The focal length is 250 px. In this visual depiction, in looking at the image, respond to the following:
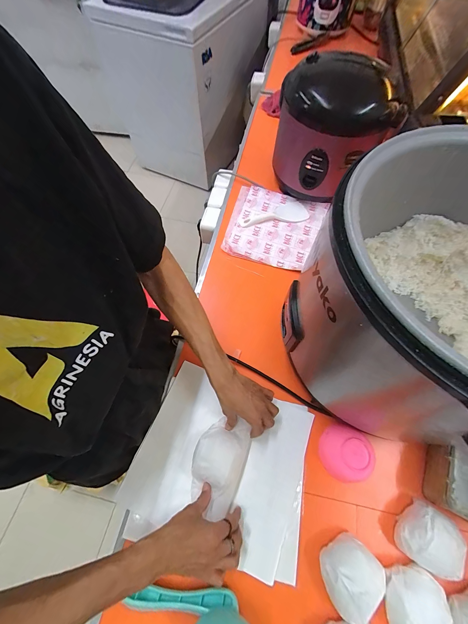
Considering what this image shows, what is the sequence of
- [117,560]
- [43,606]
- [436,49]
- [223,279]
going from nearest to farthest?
[43,606] → [117,560] → [223,279] → [436,49]

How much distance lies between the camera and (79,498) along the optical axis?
3.351 ft

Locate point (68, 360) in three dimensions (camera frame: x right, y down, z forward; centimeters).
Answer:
(-17.9, 5.3, 26.6)

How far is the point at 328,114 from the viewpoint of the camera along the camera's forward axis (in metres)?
0.52

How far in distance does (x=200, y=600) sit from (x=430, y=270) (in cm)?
63.8

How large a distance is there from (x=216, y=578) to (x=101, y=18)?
2035 millimetres

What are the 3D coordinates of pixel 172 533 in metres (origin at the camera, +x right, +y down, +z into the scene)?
(-0.080, 0.286, 0.317)

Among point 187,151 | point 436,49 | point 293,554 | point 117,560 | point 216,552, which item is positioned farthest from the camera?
point 187,151

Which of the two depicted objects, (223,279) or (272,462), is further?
(223,279)

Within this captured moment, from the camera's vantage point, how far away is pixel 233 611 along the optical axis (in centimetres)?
33.1

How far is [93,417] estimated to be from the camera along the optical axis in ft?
1.00

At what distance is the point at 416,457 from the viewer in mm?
429

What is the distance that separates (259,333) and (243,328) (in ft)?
0.14

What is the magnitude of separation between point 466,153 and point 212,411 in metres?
0.55

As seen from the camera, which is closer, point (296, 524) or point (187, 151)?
point (296, 524)

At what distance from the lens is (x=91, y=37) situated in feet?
4.04

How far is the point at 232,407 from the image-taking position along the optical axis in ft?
1.27

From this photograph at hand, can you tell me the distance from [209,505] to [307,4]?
1555 millimetres

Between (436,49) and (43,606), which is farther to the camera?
(436,49)

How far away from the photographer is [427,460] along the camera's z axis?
1.374ft

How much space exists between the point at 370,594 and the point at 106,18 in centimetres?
210.0

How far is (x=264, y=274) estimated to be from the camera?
1.980ft

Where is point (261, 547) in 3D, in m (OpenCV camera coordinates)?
(0.043, 0.364, 0.379)
